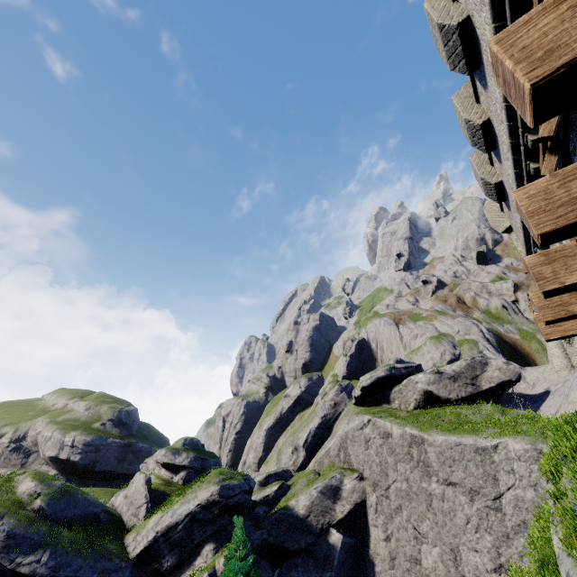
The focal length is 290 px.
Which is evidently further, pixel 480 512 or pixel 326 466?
pixel 326 466

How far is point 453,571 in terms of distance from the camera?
2316cm

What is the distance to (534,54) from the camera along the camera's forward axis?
146cm

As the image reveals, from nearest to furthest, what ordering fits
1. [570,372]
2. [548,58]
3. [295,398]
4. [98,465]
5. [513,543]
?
[548,58], [513,543], [570,372], [98,465], [295,398]

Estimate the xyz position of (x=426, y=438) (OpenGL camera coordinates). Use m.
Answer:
(13.10, -14.21, -27.31)

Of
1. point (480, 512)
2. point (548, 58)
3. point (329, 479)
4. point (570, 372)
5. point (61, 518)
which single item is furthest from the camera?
point (570, 372)

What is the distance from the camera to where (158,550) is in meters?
25.8

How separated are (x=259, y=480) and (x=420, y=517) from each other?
19.2 m

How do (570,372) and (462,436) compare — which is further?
(570,372)

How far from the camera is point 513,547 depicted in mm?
20438

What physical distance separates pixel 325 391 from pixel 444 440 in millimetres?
29047

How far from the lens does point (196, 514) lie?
26750mm

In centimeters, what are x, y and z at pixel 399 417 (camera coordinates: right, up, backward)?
(1243, -1445, -3222)

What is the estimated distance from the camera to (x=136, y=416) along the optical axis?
60.2 metres

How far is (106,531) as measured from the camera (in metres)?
27.5

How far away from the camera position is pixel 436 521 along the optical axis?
972 inches

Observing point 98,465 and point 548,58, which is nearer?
point 548,58

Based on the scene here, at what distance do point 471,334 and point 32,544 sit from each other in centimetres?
6205

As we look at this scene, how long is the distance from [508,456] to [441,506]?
7440 mm

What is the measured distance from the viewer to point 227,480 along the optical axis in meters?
28.9

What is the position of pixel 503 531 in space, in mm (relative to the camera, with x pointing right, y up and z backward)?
(15698, -17739, -21062)

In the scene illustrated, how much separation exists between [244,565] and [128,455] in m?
38.9

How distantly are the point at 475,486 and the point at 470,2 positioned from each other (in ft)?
97.3
